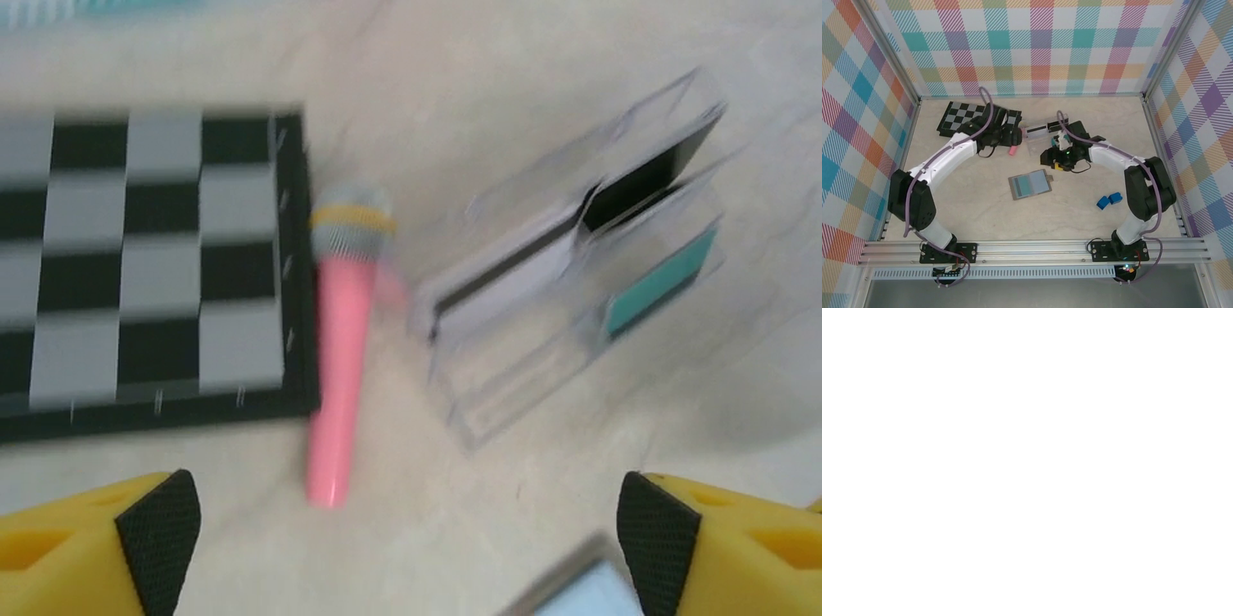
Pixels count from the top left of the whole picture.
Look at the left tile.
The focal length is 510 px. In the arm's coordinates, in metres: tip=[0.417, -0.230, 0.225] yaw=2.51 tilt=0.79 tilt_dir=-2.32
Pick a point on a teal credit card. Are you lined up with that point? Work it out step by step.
Teal credit card: at (661, 290)
Spot straight below the gripper: (364, 488)
Gap right in the image ≈ 0.175 m
Gap up in the image ≈ 0.112 m
Image right, in the arm's axes = (cos(yaw), sin(yaw)) = (cos(2.51), sin(2.51)) = (-0.807, 0.590)
Image up, in the arm's axes = (-sin(yaw), cos(yaw)) = (-0.590, -0.807)
Move = gap right * image right + gap up * image up = 0.175 * (-0.807, 0.590) + 0.112 * (-0.590, -0.807) = (-0.207, 0.013) m
New position = tip + move = (0.417, -0.230) + (-0.207, 0.013) = (0.210, -0.217) m
Length of the move = sqrt((-0.207)^2 + 0.013^2) = 0.207 m
Lined up (within 0.02 m)? 0.207 >= 0.02, so no
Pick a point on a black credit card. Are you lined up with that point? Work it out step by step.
Black credit card: at (649, 180)
Spot straight below the gripper: (364, 488)
Gap right in the image ≈ 0.143 m
Gap up in the image ≈ 0.153 m
Image right, in the arm's axes = (cos(yaw), sin(yaw)) = (cos(2.51), sin(2.51)) = (-0.807, 0.590)
Image up, in the arm's axes = (-sin(yaw), cos(yaw)) = (-0.590, -0.807)
Move = gap right * image right + gap up * image up = 0.143 * (-0.807, 0.590) + 0.153 * (-0.590, -0.807) = (-0.206, -0.039) m
New position = tip + move = (0.417, -0.230) + (-0.206, -0.039) = (0.211, -0.269) m
Length of the move = sqrt((-0.206)^2 + (-0.039)^2) = 0.210 m
Lined up (within 0.02 m)? 0.210 >= 0.02, so no
